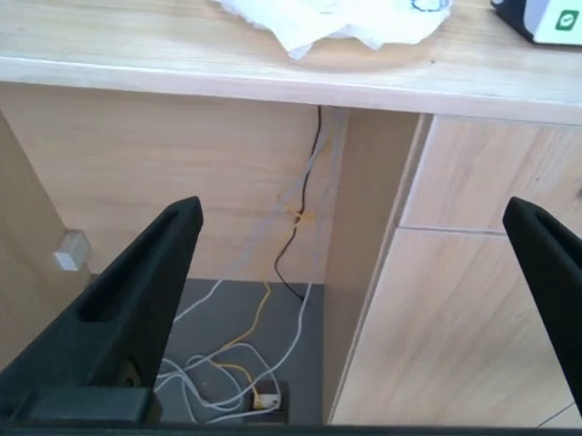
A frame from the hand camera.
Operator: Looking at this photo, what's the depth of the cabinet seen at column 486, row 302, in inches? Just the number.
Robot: 19.6
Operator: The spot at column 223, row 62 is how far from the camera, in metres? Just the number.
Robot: 0.326
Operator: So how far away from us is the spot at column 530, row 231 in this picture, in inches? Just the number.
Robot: 4.4
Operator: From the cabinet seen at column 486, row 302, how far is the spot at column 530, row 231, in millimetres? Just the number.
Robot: 439
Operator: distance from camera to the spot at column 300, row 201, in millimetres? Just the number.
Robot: 1023
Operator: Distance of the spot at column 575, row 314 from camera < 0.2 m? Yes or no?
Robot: Yes
